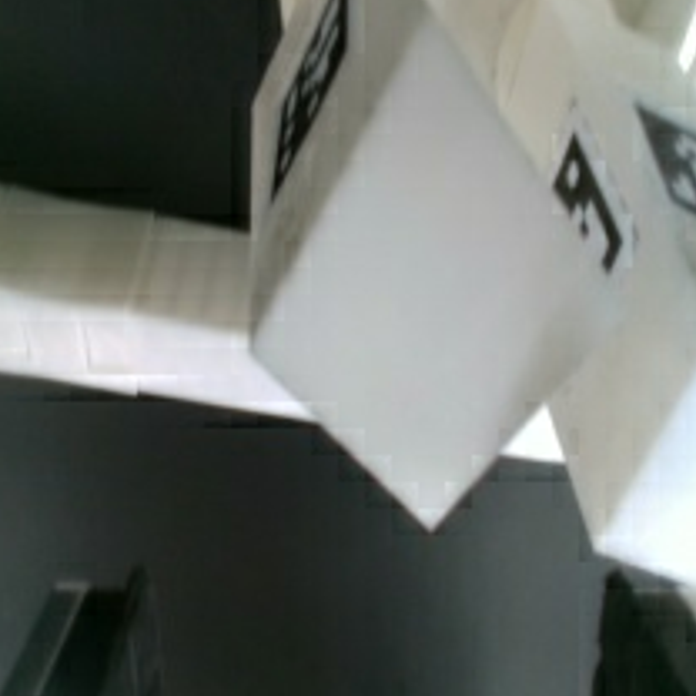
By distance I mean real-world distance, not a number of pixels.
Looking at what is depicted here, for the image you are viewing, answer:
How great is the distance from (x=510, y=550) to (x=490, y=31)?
0.162 metres

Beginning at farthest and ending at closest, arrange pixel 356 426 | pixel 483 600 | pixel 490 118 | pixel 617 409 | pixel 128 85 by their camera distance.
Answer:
1. pixel 483 600
2. pixel 128 85
3. pixel 617 409
4. pixel 356 426
5. pixel 490 118

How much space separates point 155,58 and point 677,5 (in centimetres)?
14.7

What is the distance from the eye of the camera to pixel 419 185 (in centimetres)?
6.0

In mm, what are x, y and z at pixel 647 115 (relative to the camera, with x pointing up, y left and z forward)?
(27, -61, 108)

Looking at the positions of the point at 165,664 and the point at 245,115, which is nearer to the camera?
the point at 245,115

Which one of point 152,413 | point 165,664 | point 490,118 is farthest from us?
point 165,664

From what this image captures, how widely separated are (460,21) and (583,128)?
50 mm

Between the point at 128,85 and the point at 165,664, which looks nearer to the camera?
the point at 128,85

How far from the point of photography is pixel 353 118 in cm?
6.2

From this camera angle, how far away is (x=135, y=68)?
0.552 ft

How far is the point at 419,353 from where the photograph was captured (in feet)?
0.230

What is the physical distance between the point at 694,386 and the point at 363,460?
2.18 inches

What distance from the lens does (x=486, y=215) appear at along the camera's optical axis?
61 millimetres

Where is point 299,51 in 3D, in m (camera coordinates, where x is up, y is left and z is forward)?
(0.031, 0.009, 0.098)

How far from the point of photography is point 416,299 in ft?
0.219

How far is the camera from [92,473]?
0.825ft

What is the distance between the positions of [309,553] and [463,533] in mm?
78

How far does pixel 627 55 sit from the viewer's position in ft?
0.389

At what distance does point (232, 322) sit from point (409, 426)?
10.6cm

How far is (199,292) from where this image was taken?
0.573 ft

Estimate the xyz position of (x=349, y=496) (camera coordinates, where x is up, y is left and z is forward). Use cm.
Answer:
(-4.0, -0.1, 25.2)

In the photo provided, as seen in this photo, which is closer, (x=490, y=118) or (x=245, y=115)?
(x=490, y=118)
